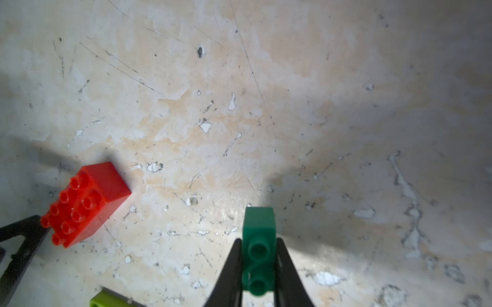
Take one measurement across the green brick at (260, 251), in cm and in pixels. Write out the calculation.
Physical size ≈ 1.5 cm
Opposite edges: (241, 251), (275, 251)
Apparent size = 275 - 241 = 34 px
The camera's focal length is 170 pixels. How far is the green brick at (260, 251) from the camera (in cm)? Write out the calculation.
Distance from the camera = focal length · physical size / apparent size = 170 · 1.5 / 34 = 7.5 cm
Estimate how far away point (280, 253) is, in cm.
7.9
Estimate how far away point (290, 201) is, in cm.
10.8
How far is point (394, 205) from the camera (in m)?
0.094
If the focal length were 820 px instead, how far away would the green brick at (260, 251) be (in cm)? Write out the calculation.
Distance from the camera = focal length · physical size / apparent size = 820 · 1.5 / 34 = 36.2 cm
